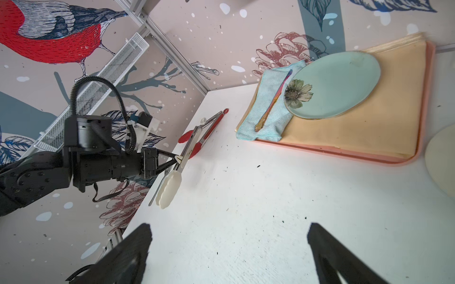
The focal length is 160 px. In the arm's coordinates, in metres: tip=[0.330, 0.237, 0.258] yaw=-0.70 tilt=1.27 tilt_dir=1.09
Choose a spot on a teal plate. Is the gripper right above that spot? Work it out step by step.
Teal plate: at (335, 83)
Where the gripper would land: (317, 272)
Gap right in the image: about 0.159 m
Gap up in the image: about 0.328 m
Image right, in the arm's axes = (cos(yaw), sin(yaw)) = (cos(-0.70), sin(-0.70)) = (0.765, -0.644)
Image up, in the arm's axes = (-sin(yaw), cos(yaw)) = (0.644, 0.765)
Move = gap right * image right + gap up * image up = 0.159 * (0.765, -0.644) + 0.328 * (0.644, 0.765) = (0.333, 0.149) m
Target = tip + move = (0.330, 0.237) + (0.333, 0.149) = (0.663, 0.386) m
Distance to move = sqrt(0.333^2 + 0.149^2) = 0.365 m
Lined up (within 0.02 m)? 0.365 >= 0.02, so no
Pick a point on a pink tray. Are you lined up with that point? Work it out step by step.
Pink tray: at (326, 150)
Where the gripper would land: (317, 272)
Gap right in the image: about 0.081 m
Gap up in the image: about 0.182 m
Image right, in the arm's axes = (cos(yaw), sin(yaw)) = (cos(-0.70), sin(-0.70)) = (0.765, -0.644)
Image up, in the arm's axes = (-sin(yaw), cos(yaw)) = (0.644, 0.765)
Move = gap right * image right + gap up * image up = 0.081 * (0.765, -0.644) + 0.182 * (0.644, 0.765) = (0.179, 0.087) m
Target = tip + move = (0.330, 0.237) + (0.179, 0.087) = (0.509, 0.324) m
Distance to move = sqrt(0.179^2 + 0.087^2) = 0.199 m
Lined up (within 0.02 m)? 0.199 >= 0.02, so no
